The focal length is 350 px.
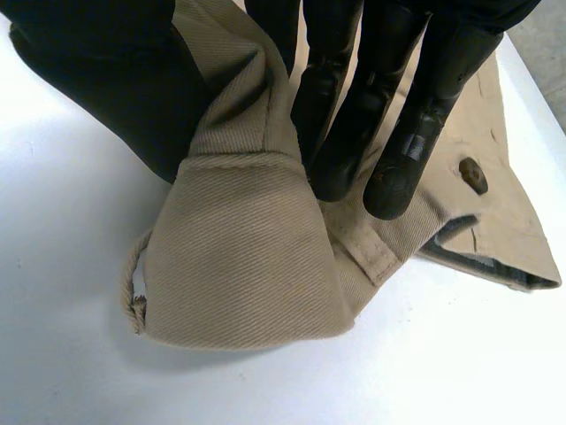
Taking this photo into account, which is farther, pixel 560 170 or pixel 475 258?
pixel 560 170

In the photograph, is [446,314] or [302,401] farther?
[446,314]

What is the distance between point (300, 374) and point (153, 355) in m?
0.058

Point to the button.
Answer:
[473,173]

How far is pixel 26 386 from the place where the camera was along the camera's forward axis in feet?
0.317

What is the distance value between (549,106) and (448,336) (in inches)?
24.94

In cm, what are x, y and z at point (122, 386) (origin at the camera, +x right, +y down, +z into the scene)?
(-4.9, 5.4, 10.6)

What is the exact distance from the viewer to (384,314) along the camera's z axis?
0.582ft

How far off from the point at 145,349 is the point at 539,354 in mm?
270

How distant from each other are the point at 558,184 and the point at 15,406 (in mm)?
578

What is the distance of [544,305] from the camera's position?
27.9cm

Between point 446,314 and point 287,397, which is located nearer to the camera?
point 287,397

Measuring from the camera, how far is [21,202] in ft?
0.369

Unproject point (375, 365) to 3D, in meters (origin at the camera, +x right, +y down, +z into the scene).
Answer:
(0.044, 0.072, 0.161)

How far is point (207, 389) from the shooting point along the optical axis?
0.389 ft

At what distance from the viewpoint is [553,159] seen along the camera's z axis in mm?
490

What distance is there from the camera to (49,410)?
9.6 cm

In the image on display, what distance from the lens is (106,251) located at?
120 millimetres
